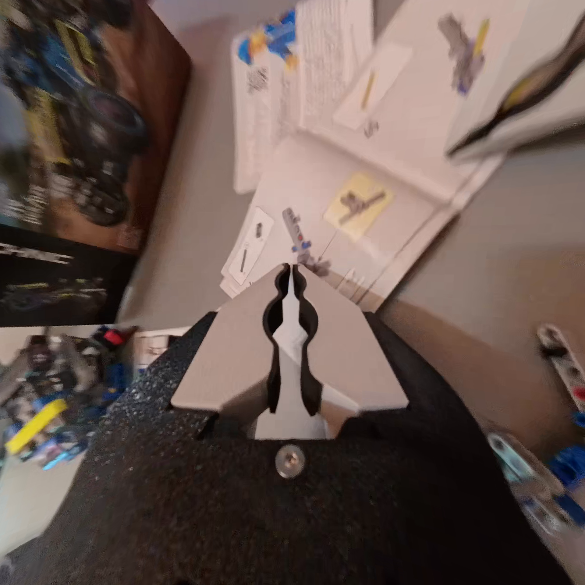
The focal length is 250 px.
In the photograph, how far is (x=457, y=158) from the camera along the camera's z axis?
129 mm

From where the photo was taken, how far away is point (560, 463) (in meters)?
0.09

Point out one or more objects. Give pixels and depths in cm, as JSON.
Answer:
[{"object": "open instruction booklet", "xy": [411, 240], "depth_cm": 12.6}, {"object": "lego box", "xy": [79, 126], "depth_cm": 16.8}]

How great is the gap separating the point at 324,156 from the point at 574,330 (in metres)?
0.15

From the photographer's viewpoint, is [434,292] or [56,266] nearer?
[434,292]

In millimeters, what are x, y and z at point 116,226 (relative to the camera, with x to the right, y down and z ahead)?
(-146, -55, 204)

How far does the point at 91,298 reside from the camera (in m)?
0.20

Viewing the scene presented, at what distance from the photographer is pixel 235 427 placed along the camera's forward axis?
59mm

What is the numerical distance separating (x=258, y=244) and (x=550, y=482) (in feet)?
0.59

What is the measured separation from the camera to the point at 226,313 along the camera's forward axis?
9.5 cm

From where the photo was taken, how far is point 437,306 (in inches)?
5.10

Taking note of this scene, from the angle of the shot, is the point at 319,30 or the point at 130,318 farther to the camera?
the point at 130,318

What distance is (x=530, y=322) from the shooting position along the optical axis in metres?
0.11

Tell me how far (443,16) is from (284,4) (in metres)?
0.13

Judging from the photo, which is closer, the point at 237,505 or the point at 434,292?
the point at 237,505

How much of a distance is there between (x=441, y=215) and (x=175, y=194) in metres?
0.21

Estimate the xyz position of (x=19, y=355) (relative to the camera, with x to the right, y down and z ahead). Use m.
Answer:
(-0.182, 0.042, 0.164)

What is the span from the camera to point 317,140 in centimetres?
15.9
